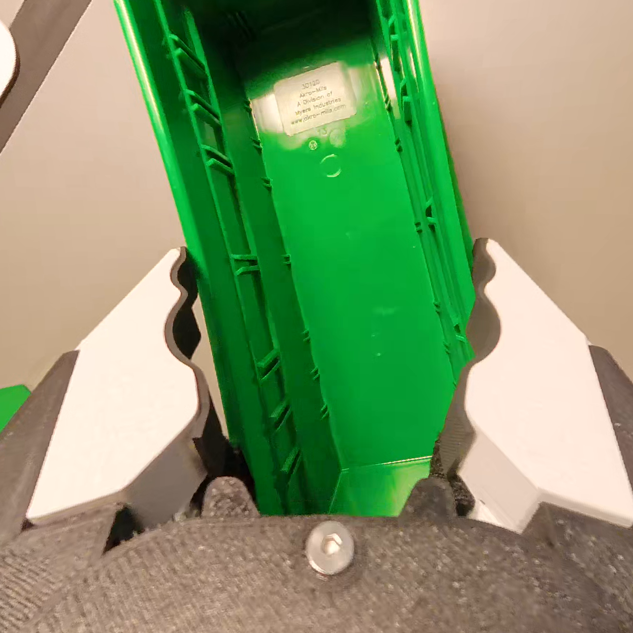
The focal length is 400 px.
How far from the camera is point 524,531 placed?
64 mm

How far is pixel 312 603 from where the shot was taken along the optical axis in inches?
1.94

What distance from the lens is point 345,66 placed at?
19.5cm

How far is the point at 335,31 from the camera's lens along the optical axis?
0.193 m

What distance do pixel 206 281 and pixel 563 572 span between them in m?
0.123

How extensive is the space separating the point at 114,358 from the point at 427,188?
0.387 feet

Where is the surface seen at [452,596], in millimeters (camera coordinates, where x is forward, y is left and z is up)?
(49, -16, -32)

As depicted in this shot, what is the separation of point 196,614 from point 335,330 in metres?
0.174

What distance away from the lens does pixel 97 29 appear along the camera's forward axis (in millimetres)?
271

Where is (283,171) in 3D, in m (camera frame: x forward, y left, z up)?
(0.211, 0.018, 0.080)

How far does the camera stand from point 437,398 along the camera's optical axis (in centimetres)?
21.3

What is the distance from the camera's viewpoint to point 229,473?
14.5 centimetres

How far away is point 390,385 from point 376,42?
0.177 metres

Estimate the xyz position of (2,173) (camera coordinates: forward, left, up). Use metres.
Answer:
(0.309, 0.244, 0.115)

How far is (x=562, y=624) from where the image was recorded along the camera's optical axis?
0.047 m

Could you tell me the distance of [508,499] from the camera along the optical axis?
0.065 m
